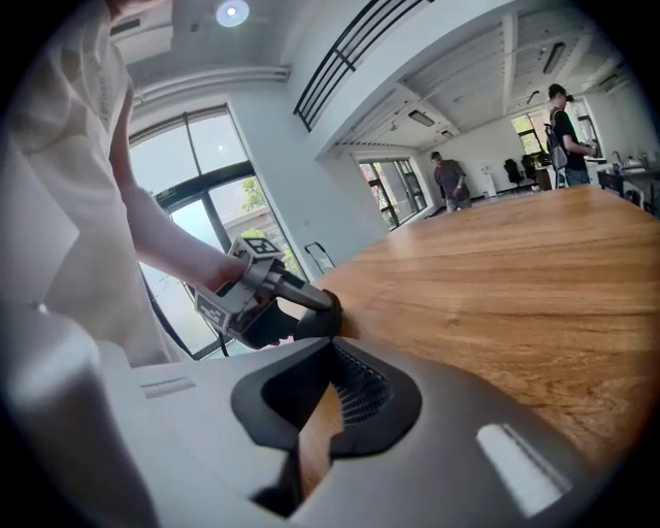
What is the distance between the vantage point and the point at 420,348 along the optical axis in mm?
155

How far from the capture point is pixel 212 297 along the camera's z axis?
0.501ft

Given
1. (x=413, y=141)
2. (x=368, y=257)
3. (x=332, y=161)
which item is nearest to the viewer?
(x=368, y=257)

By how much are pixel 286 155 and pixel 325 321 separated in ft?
9.51

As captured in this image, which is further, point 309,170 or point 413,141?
point 413,141

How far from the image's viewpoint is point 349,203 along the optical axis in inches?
111.54

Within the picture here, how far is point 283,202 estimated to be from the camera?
2.31 m

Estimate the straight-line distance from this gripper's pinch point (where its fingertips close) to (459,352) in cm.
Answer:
14.5

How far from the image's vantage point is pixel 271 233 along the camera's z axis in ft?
8.42

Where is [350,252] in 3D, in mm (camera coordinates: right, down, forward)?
(341, -189, 2857)

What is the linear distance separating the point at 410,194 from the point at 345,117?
10.503ft

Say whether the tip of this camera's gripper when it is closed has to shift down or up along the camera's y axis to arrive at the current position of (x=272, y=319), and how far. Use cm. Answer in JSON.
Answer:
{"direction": "down", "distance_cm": 4.0}

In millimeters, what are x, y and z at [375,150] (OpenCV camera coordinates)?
(1053, -2675, 3184)

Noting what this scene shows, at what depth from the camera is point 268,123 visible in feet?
6.88

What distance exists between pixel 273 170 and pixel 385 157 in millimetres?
2861

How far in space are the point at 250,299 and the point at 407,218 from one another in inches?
181.40

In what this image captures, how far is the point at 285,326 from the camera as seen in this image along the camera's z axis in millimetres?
243

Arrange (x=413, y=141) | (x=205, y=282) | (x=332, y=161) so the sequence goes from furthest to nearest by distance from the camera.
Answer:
(x=413, y=141), (x=332, y=161), (x=205, y=282)

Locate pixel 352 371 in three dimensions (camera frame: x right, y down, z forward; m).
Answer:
(0.012, 0.063, 0.080)

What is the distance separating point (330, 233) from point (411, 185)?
333.7cm

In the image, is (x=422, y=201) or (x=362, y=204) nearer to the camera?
(x=362, y=204)

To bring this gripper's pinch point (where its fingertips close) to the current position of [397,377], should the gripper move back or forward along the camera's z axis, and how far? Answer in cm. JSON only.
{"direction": "back", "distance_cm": 4.7}

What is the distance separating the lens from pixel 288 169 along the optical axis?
91.06 inches

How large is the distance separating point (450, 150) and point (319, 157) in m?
3.80

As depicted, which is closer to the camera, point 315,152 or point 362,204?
point 315,152

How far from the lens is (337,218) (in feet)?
8.96

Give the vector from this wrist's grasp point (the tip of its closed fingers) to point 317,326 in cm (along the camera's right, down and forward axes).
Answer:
(-1.3, 3.5, 9.9)
